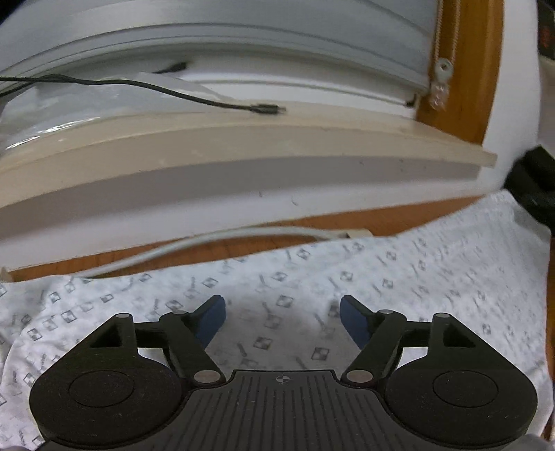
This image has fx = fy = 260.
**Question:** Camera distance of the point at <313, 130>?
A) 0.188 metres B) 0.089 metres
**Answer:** A) 0.188 metres

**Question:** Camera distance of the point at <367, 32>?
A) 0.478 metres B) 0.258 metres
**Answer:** B) 0.258 metres

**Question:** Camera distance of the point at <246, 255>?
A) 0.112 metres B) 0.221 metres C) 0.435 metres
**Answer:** B) 0.221 metres

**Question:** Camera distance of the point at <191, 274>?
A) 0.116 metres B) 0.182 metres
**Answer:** B) 0.182 metres

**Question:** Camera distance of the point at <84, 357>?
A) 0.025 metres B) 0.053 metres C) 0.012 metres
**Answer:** B) 0.053 metres

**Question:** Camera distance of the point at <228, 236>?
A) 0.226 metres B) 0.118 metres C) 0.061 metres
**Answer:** A) 0.226 metres

